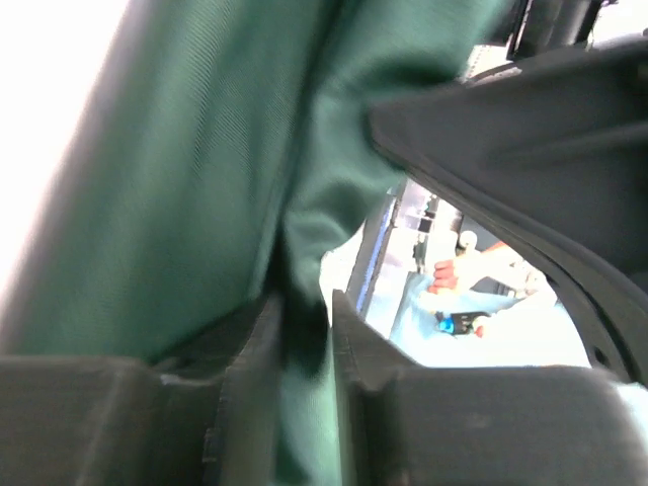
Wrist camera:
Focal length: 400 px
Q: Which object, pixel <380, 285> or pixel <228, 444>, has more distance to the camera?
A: pixel <380, 285>
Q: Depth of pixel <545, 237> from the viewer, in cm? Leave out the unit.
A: 10.9
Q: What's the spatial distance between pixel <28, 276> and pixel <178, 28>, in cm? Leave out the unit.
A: 5.5
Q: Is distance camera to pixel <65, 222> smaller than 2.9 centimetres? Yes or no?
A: No
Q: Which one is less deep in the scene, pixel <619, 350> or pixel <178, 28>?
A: pixel <178, 28>
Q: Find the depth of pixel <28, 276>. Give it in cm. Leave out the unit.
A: 6.5
